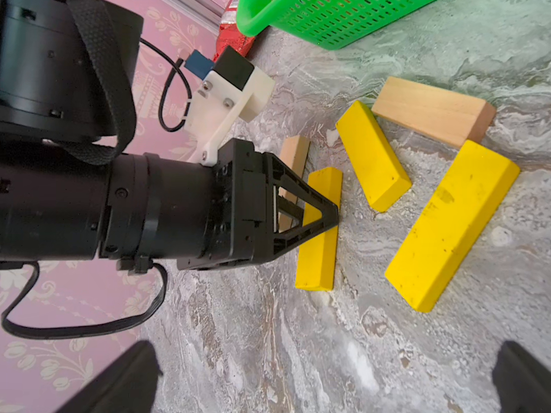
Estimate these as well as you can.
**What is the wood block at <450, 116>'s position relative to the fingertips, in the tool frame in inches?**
Right: 3.1 inches / up: 0.6 inches / forward: 5.6 inches.

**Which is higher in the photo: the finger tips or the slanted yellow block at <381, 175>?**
The slanted yellow block at <381, 175>.

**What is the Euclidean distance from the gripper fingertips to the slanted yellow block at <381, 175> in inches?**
6.3 inches.

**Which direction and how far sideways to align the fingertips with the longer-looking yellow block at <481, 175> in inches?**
Right: 3.3 inches.

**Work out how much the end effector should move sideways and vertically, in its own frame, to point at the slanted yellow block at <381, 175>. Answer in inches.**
Right: 1.6 inches / down: 1.1 inches.

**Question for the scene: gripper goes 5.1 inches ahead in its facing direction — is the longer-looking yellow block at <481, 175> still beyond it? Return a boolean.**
False

